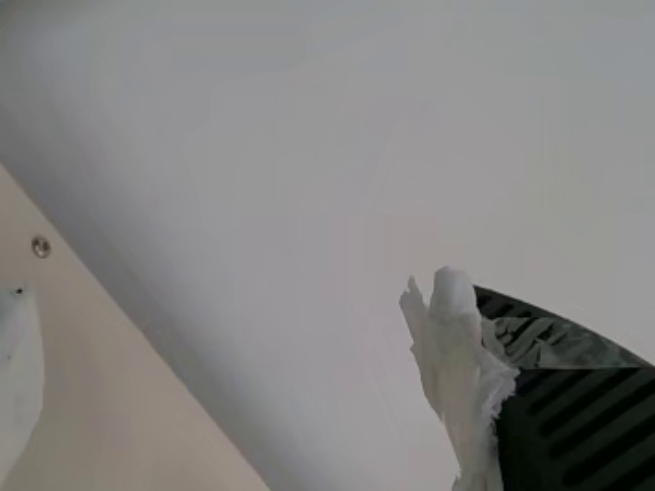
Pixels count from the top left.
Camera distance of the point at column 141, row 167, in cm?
47.4 cm.
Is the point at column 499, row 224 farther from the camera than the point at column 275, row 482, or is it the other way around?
The point at column 275, row 482.
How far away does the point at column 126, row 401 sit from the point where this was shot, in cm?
47.0 cm.
